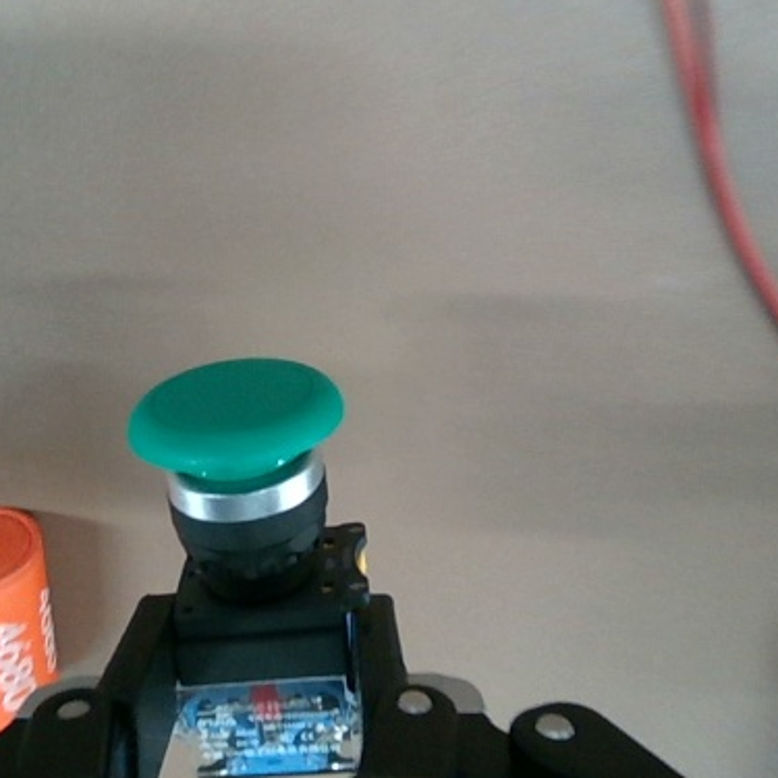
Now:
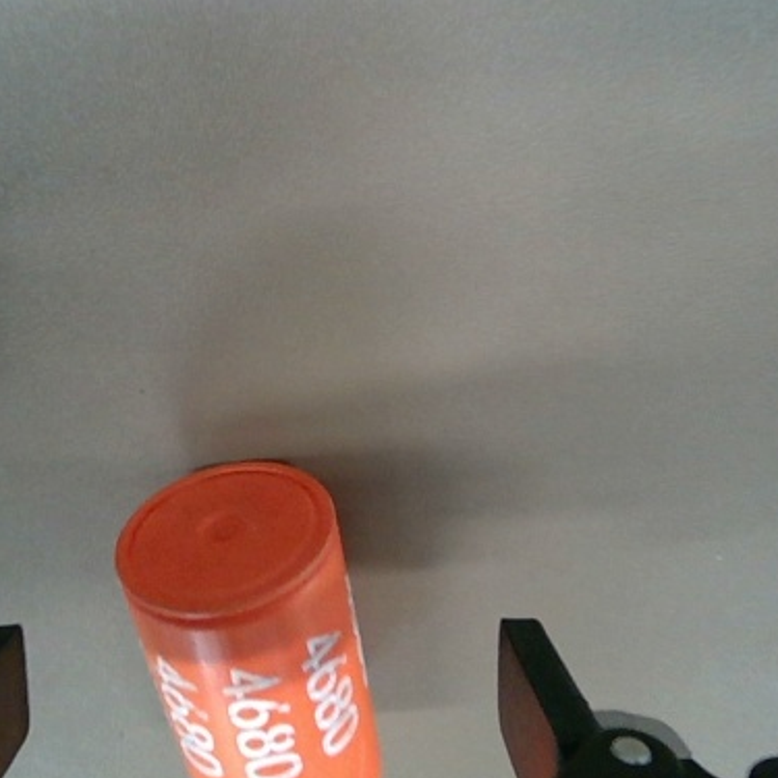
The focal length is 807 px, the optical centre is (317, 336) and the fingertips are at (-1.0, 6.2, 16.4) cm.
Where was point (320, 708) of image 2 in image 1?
[3, 674]
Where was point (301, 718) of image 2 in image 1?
out of view
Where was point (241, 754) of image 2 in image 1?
out of view
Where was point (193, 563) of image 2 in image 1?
out of view
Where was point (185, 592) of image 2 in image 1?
out of view
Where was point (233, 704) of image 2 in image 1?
out of view
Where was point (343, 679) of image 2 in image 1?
[25, 658]
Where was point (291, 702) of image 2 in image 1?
out of view
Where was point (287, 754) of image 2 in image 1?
out of view
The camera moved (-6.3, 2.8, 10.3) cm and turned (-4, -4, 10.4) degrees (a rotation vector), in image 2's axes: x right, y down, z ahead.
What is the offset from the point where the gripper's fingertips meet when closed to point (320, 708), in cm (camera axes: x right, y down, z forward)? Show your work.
In image 1: (3, 674)
Lens distortion: small
With the camera's turn undone = (3, 674) rotated by (4, 4, -10.4) degrees = (131, 647)
Parallax in x = 131 - 320 = -189 px
Pixels from centre = 131 - 317 = -186 px
Depth = (focal length · move right - pixels from centre · move ahead) / parallax = (807 · (-6.3) - (-186) · 10.3) / (-189) = (-5084.1 - (-1915.8)) / (-189) = -3168.3 / (-189) = 16.8 cm
Right of the camera = (x - centre x) · depth / focal length = (320 - 317) · 16.8 / 807 = 0.1 cm
Down from the camera = (y - centre y) · depth / focal length = (708 - 336) · 16.8 / 807 = 7.7 cm
From the fingertips = (right, down, depth) - fingertips = (0.1, 7.7, 16.8) - (-1.0, 6.2, 16.4) = (1.1, 1.5, 0.4) cm
Is that point where the fingertips would close? maybe
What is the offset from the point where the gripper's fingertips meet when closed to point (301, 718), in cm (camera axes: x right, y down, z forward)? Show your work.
In image 1: out of view, so can't triangulate
Depth ≈ 16.5 cm
Right of the camera = (x - centre x) · depth / focal length = (301 - 317) · 16.5 / 807 = -0.3 cm
Down from the camera = (y - centre y) · depth / focal length = (718 - 336) · 16.5 / 807 = 7.8 cm
From the fingertips = (right, down, depth) - fingertips = (-0.3, 7.8, 16.5) - (-1.0, 6.2, 16.4) = (0.7, 1.6, 0.1) cm
Is that point where the fingertips would close? maybe
